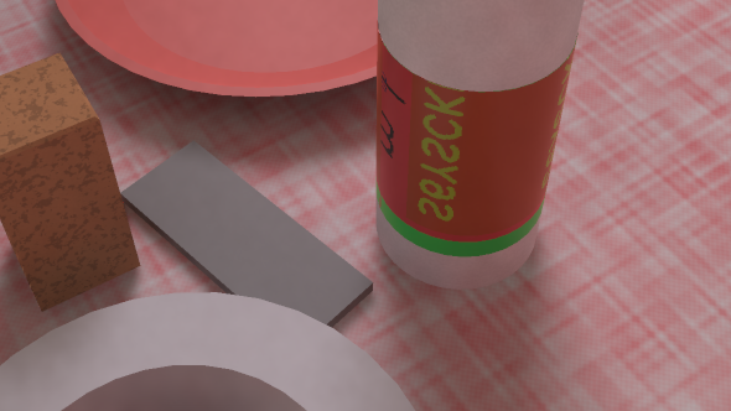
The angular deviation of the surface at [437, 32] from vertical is 20 deg.
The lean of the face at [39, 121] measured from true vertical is 90 deg.
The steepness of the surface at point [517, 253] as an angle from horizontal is 90 deg.
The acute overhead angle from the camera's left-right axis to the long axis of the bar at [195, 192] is 43 deg.
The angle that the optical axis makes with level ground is 52 deg.
